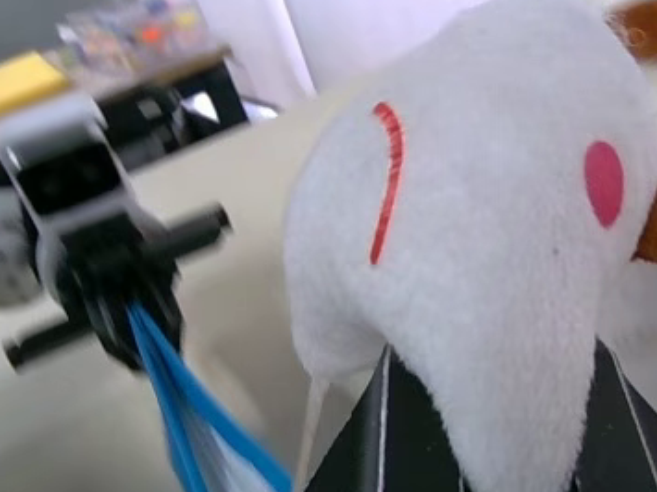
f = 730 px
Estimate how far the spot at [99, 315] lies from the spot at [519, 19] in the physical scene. 29.1 centimetres.
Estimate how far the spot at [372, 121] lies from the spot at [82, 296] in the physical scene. 29.2 centimetres.
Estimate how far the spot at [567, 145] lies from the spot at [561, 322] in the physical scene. 2.5 centimetres.
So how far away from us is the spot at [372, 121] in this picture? 9.7 centimetres.
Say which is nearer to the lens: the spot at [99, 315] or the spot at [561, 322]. The spot at [561, 322].
